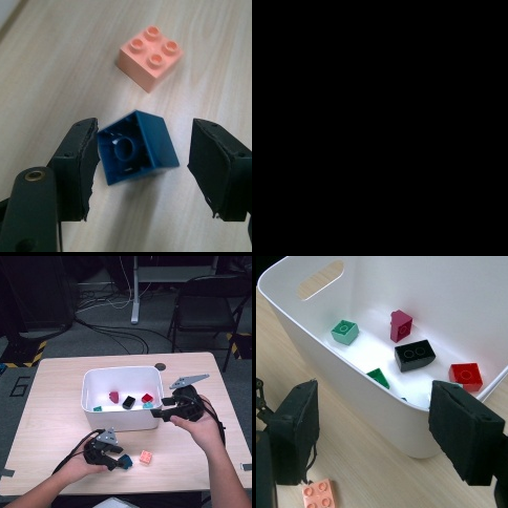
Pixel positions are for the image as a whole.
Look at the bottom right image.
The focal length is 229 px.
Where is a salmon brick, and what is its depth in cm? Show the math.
Location: (319, 493)
Endpoints: (302, 493), (333, 493)
Apparent span = 333 - 302 = 31 px
True span ≈ 3.4 cm
Depth = focal length * true span / apparent span = 229 * 3.4 / 31 = 25.1 cm
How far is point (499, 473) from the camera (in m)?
0.070
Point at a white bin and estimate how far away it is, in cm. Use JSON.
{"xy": [469, 272], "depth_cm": 24.5}
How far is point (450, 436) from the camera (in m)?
0.084
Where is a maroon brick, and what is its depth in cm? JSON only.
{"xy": [402, 324], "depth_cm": 33.3}
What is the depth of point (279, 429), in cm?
6.9
